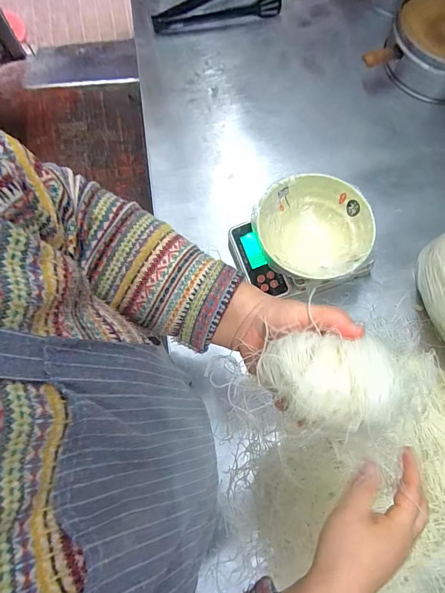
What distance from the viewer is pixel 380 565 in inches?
8.40

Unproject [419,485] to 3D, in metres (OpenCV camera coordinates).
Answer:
(0.170, 0.163, 0.240)

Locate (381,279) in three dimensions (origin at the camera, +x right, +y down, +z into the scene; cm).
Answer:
(28.9, -2.6, 56.1)

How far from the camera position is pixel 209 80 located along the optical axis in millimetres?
763

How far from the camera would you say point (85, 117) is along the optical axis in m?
1.84

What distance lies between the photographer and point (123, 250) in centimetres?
30.4

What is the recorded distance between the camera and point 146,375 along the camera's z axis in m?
0.26

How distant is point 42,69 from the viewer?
6.363 ft

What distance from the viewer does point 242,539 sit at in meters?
0.43

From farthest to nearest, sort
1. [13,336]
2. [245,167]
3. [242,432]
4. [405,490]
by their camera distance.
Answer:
[245,167], [242,432], [405,490], [13,336]

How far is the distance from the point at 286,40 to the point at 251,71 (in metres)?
0.13

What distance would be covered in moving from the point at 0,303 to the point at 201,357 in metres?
0.38

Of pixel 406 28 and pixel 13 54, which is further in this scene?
pixel 13 54

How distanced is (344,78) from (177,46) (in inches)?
14.05

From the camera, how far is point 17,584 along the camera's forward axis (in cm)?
14.4

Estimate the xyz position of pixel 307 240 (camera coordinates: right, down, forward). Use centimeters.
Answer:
(14.9, -8.5, 55.1)

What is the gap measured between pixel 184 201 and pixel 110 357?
1.593 feet

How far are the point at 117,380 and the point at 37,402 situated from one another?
0.06 m

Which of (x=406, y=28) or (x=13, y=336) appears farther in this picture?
(x=406, y=28)

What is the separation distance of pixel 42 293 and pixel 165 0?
854mm

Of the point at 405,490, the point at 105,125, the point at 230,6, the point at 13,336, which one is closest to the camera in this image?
the point at 13,336

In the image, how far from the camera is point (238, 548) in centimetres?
42.6

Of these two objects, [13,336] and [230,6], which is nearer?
[13,336]
